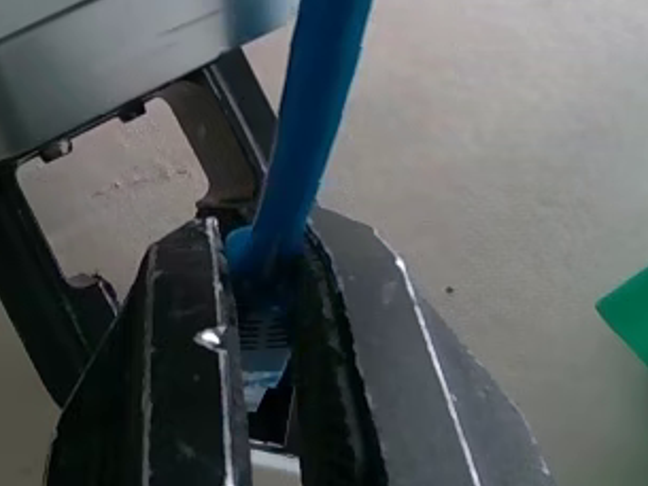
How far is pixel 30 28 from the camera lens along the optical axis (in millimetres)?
68

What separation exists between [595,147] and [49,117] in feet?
0.472

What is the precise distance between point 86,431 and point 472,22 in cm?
15.7

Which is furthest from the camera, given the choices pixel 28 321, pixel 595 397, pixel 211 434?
pixel 595 397

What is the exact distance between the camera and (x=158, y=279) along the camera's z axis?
7.7cm

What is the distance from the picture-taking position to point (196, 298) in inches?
2.95

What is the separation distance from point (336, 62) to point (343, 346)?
0.95 inches

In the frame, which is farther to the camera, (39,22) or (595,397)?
(595,397)

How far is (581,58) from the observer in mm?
199

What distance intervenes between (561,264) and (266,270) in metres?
0.107

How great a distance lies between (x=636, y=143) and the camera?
0.193m

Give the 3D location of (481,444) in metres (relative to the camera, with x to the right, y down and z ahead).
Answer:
(0.011, 0.015, 0.067)

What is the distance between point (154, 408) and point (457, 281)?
0.379ft

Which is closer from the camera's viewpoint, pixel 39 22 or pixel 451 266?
pixel 39 22

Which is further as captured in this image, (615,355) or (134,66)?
(615,355)

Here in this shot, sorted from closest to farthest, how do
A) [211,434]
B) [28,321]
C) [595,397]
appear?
[211,434], [28,321], [595,397]

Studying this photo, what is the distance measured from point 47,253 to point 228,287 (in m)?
0.058

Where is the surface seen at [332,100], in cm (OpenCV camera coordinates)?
(0.1, -1.2, 7.3)

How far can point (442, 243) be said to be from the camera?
0.575 ft

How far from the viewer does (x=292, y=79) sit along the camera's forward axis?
0.241ft

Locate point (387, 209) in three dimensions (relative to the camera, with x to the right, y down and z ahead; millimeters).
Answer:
(12, -7, 176)

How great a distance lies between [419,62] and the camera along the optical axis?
0.190 meters

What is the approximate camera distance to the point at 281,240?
83 millimetres
